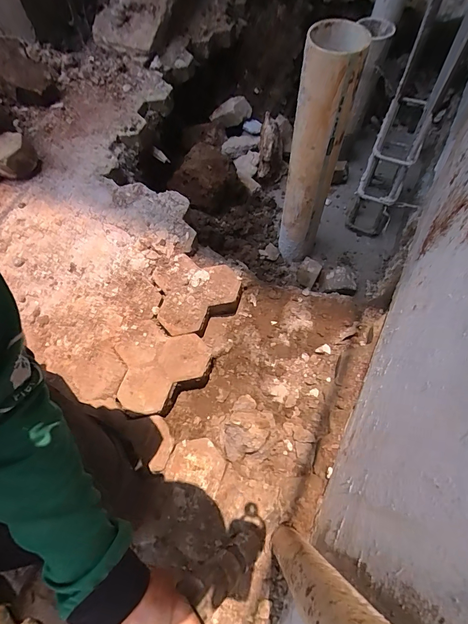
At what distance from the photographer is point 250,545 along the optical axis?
490 millimetres

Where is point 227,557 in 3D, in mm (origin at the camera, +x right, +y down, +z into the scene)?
(-8, 334, 465)

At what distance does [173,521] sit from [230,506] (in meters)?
0.097

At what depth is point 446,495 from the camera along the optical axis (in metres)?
0.230

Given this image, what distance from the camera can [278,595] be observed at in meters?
0.513

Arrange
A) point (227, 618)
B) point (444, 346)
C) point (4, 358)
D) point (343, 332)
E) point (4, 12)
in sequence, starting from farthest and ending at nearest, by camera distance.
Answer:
point (4, 12) → point (343, 332) → point (227, 618) → point (444, 346) → point (4, 358)

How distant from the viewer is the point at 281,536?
0.522 m

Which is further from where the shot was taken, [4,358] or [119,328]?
[119,328]

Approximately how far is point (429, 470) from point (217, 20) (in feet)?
4.784

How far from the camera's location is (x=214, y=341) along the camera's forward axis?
2.474ft

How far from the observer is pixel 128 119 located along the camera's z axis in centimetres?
99.4

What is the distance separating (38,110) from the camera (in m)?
1.006

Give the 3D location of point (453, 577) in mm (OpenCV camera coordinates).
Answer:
(122, 147, 189)

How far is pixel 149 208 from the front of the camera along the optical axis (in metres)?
0.842

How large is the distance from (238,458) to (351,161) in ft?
3.931

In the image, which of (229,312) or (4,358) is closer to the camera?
(4,358)

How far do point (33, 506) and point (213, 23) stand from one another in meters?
1.451

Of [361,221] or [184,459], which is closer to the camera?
[184,459]

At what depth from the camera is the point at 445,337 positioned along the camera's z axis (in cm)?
35.6

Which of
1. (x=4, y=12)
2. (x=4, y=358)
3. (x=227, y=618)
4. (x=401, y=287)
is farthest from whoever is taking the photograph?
(x=4, y=12)

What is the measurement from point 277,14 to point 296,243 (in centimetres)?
77.2

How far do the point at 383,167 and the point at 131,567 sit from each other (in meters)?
1.280

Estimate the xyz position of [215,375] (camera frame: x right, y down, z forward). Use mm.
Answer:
(-40, 137, 735)
